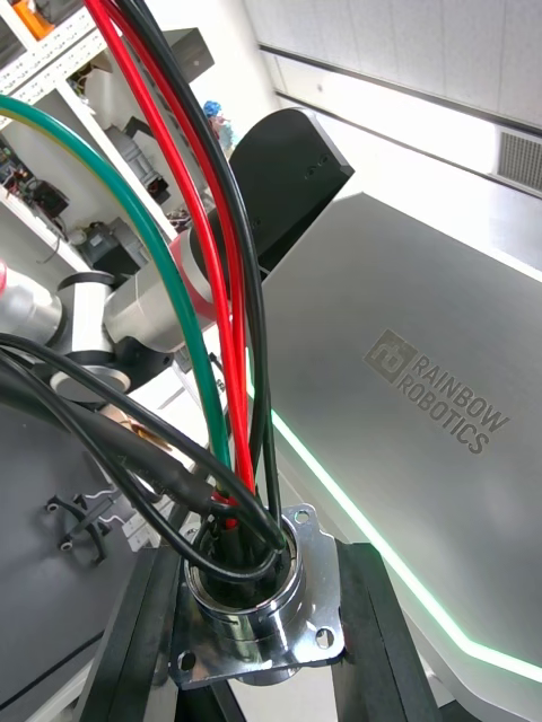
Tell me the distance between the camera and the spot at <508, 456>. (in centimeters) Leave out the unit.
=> 14.1
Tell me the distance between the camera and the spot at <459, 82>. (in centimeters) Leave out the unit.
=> 219.3
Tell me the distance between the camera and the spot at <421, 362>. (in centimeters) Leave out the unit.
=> 17.0
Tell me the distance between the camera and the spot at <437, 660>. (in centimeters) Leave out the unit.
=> 14.0
